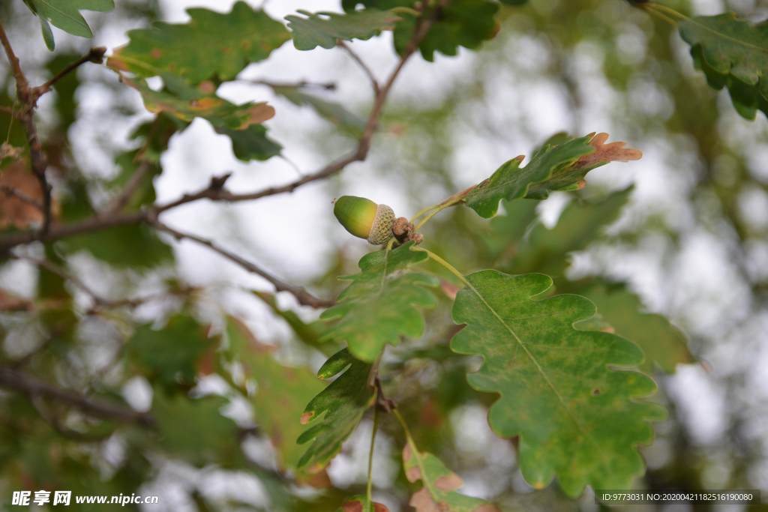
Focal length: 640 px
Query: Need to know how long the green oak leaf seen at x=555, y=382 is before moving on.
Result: 0.078 m, roughly.
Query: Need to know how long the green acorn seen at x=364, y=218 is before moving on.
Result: 0.023 m, roughly.
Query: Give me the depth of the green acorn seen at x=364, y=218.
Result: Approximately 0.231 m.
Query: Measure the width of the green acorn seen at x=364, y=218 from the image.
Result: 0.014 m or so.
